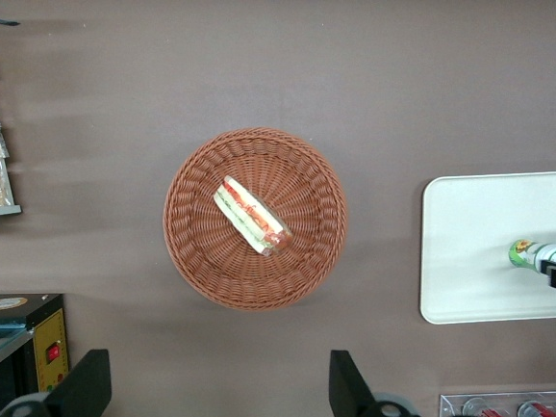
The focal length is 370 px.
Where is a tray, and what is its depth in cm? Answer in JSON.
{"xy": [479, 251], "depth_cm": 63.6}
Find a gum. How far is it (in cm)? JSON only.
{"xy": [523, 253], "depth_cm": 60.2}
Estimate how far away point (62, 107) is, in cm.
58.6
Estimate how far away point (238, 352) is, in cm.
65.7
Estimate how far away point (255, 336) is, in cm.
65.4
